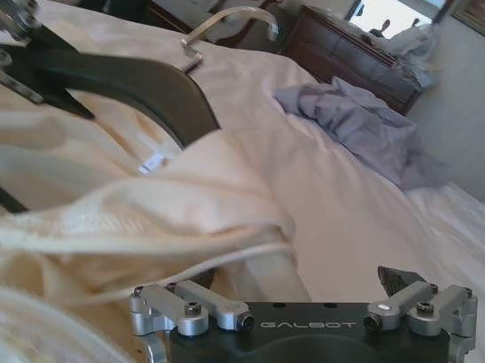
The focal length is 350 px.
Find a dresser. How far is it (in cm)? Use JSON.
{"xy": [325, 46], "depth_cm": 274.0}
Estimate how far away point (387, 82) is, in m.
2.65
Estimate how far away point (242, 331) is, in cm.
11.5
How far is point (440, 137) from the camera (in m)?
3.04
